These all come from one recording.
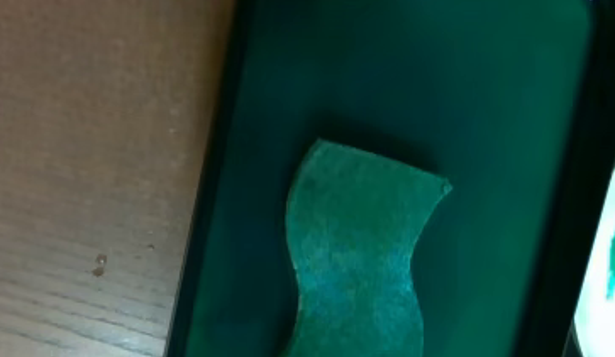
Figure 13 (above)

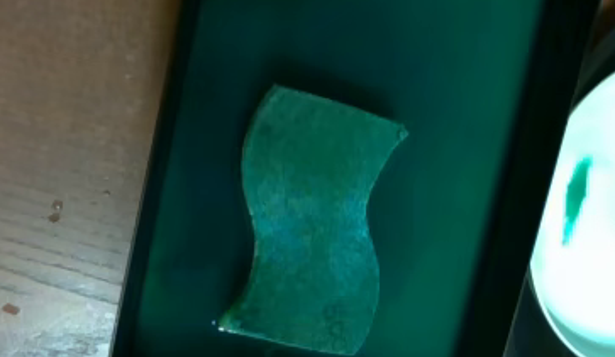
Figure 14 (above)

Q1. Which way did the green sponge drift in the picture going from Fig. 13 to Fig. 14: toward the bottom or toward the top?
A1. toward the top

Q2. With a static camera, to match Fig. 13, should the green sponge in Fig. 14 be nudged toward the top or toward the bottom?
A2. toward the bottom

